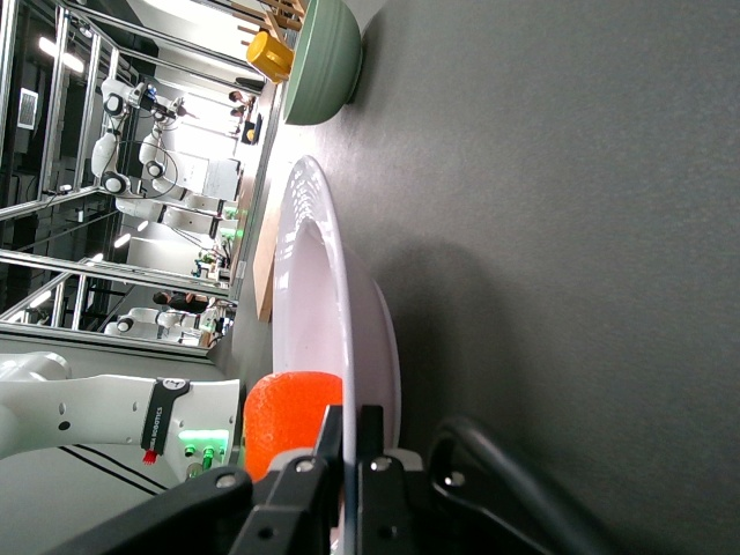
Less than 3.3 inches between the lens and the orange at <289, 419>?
no
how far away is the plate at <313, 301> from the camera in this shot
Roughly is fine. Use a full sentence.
The estimated depth of the plate at <313, 301> from the camera is 11 inches.
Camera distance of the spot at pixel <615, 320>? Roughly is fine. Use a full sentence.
From the viewpoint of this photo, the spot at pixel <615, 320> is 4 inches away.
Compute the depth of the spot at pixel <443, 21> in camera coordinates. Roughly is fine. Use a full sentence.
From the viewpoint of this photo, the spot at pixel <443, 21> is 10 inches away.
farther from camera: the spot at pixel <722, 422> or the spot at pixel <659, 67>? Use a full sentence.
Comparing the spot at pixel <659, 67> and the spot at pixel <722, 422>, the more distant object is the spot at pixel <659, 67>.
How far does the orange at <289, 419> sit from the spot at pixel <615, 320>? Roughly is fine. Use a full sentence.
The estimated distance from the orange at <289, 419> to the spot at pixel <615, 320> is 5 inches.
